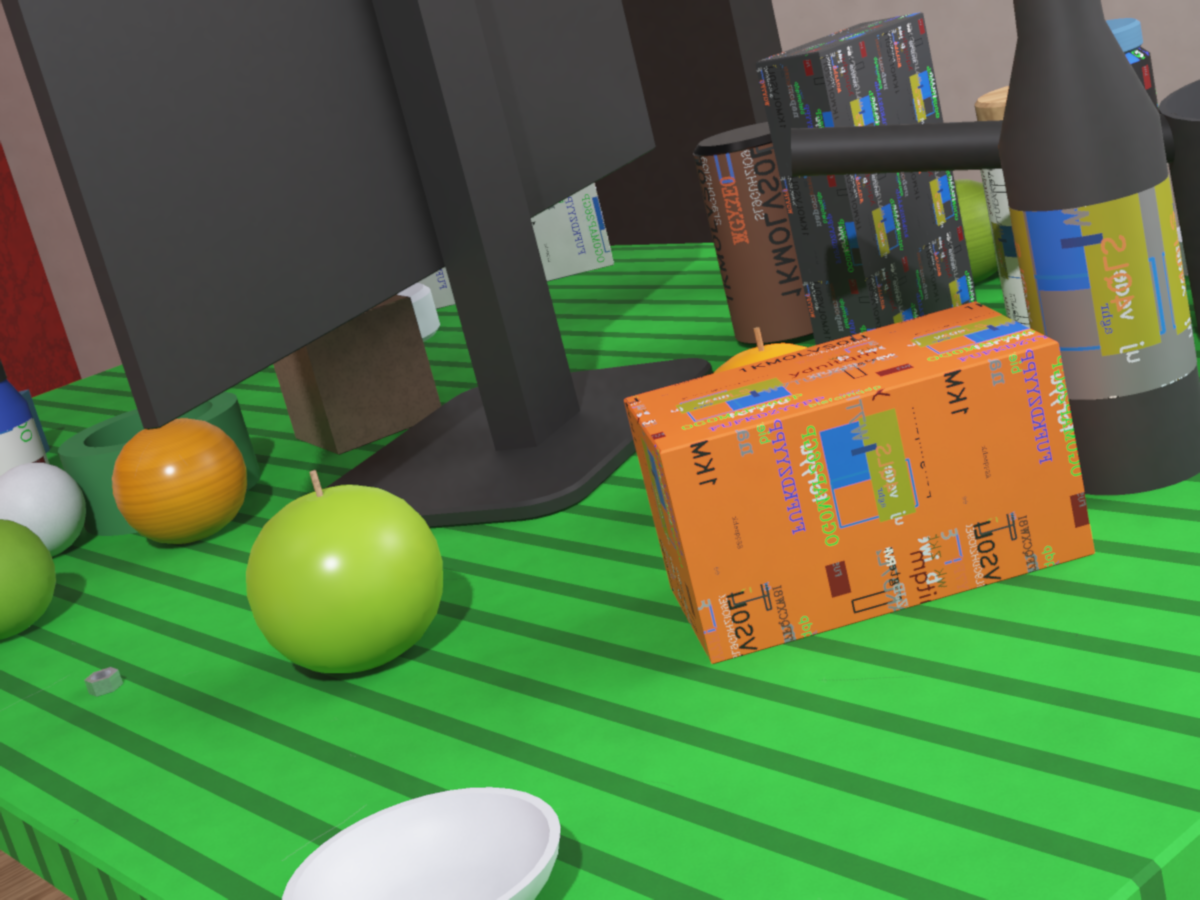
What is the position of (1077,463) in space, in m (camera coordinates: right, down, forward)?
(0.170, 0.005, 0.620)

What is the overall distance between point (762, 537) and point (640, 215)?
2.111 metres

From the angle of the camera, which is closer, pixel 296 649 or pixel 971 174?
pixel 296 649

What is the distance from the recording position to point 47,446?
1236mm

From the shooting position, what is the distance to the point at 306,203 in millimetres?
791

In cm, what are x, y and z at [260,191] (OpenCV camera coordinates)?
(-14.8, -11.3, 76.2)

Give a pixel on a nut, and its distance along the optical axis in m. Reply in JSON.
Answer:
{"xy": [103, 682], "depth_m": 0.740}

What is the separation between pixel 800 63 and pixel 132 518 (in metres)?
0.418

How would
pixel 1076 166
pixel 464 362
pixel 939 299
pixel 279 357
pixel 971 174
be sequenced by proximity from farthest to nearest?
pixel 971 174 → pixel 464 362 → pixel 939 299 → pixel 279 357 → pixel 1076 166

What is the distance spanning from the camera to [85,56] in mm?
672

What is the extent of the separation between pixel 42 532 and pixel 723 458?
48.8cm

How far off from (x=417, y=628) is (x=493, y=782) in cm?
11.9

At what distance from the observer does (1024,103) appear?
649 mm

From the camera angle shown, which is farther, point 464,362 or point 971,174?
point 971,174

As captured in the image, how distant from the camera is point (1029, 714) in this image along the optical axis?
20.88 inches

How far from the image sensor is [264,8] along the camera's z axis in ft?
2.545

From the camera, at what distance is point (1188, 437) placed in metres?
0.673

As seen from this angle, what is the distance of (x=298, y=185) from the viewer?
0.787 meters
